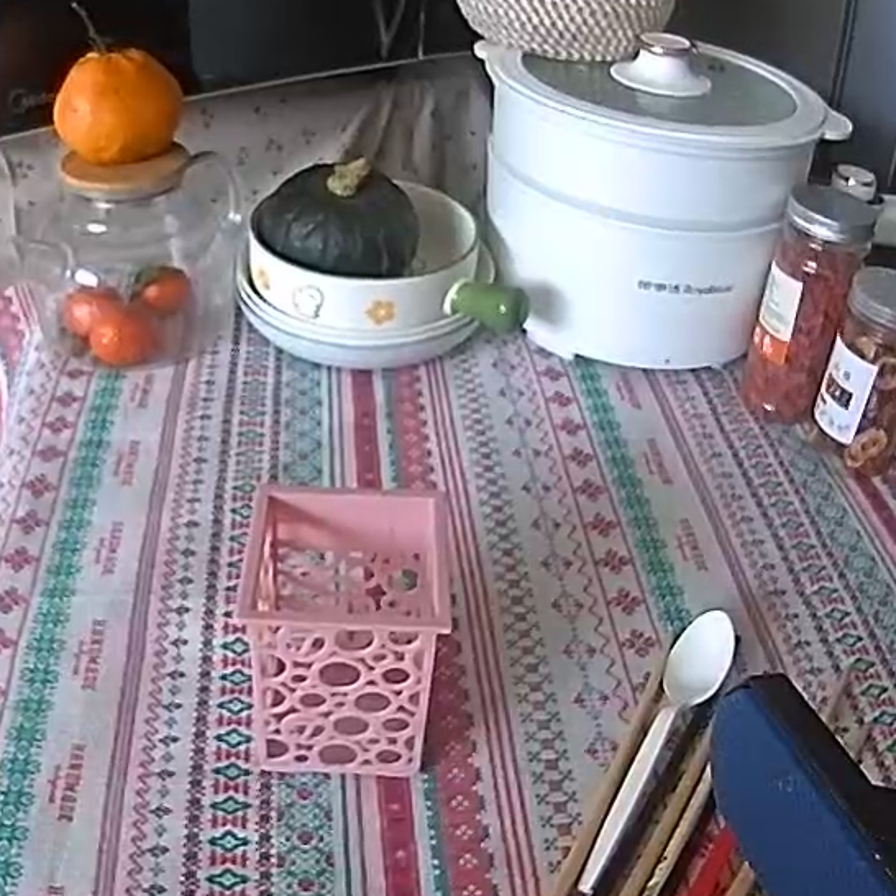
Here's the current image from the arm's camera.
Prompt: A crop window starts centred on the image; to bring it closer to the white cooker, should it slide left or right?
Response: right

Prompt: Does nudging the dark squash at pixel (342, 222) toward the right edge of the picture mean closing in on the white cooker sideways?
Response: yes

